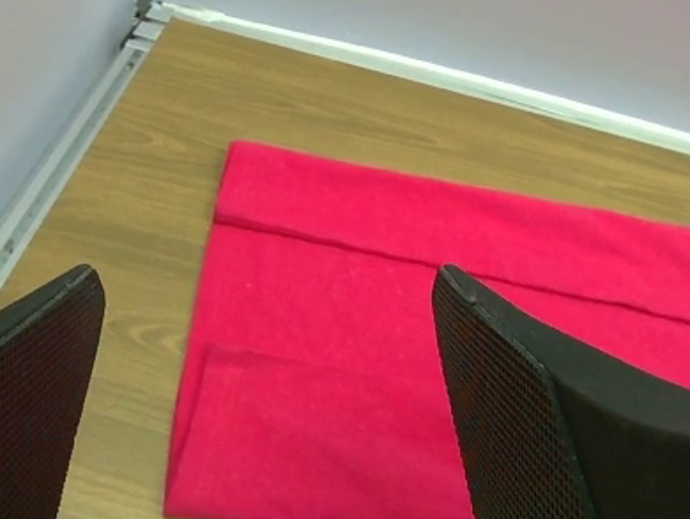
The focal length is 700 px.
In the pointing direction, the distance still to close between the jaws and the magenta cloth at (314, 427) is 8cm.
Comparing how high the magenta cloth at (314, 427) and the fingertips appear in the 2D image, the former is lower.
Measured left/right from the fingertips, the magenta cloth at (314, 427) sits 2cm right.
